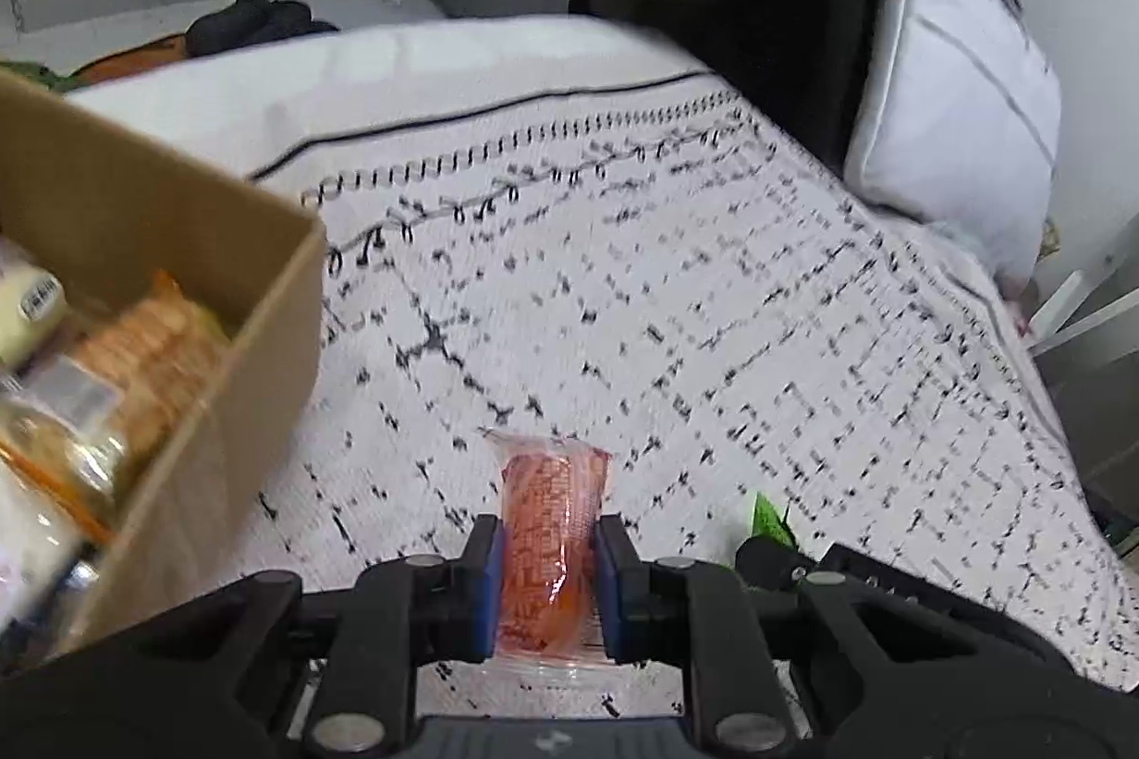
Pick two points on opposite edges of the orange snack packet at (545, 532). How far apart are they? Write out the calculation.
Physical size: about 4.8 cm
Edge pixels: (541, 656), (549, 440)
Size in pixels = sqrt((549 - 541)^2 + (656 - 440)^2) = 216 px
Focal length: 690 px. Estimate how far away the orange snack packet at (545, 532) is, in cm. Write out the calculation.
Depth = focal length * physical size / size in pixels = 690 * 4.8 / 216 = 15.3 cm
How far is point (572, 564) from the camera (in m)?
0.14
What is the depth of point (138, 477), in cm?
13.9
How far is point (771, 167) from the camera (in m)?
0.47
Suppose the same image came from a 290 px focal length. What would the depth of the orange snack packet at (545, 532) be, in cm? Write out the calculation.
Depth = focal length * physical size / size in pixels = 290 * 4.8 / 216 = 6.4 cm
